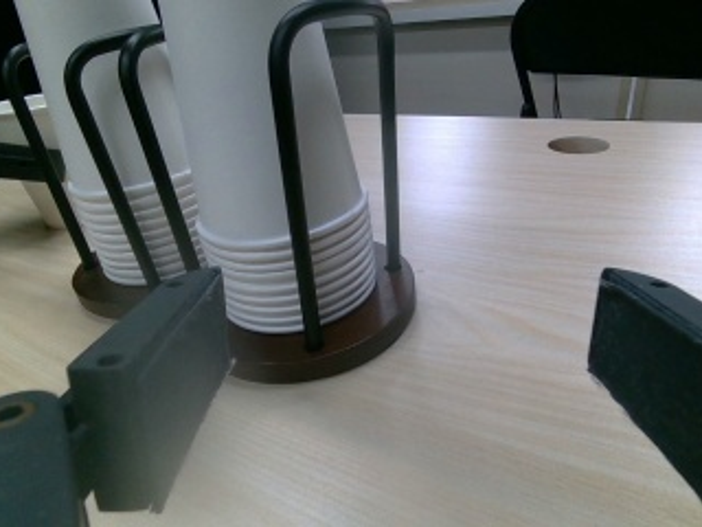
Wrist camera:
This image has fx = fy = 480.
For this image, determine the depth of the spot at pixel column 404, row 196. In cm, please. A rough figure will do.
Around 35 cm
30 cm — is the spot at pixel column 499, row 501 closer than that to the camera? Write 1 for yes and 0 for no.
1
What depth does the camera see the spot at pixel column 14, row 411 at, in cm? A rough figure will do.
Around 6 cm
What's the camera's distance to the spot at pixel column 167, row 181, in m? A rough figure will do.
Around 0.20 m
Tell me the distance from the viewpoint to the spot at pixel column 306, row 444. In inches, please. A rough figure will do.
Around 6 in
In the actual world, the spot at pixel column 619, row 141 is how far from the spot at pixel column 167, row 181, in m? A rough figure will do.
Around 0.37 m
